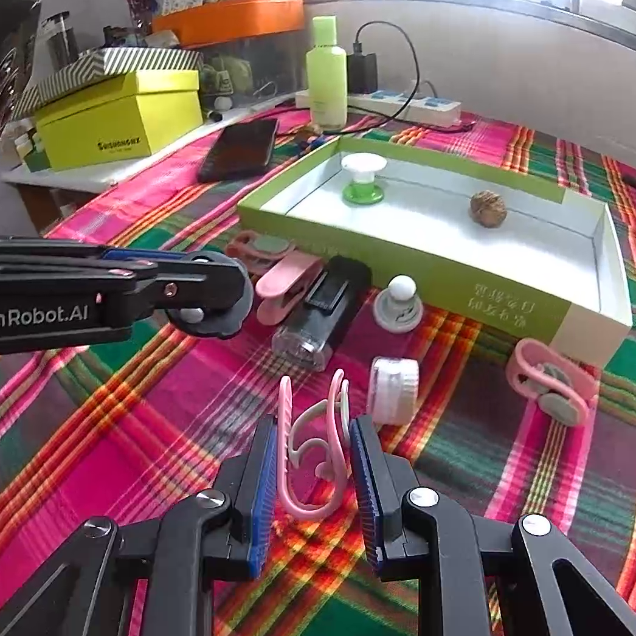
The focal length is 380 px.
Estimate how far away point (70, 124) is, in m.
0.434
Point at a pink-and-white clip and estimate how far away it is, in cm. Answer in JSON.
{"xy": [332, 470], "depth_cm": 10.9}
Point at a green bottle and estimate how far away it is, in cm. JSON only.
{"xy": [325, 61], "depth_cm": 36.1}
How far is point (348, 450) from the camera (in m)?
0.110
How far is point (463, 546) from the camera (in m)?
0.060
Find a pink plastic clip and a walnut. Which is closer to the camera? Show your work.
Pink plastic clip: at (281, 289), depth ≈ 18.9 cm
Walnut: at (487, 209), depth ≈ 23.6 cm
Comparison: 18.9 < 23.6
Answer: pink plastic clip
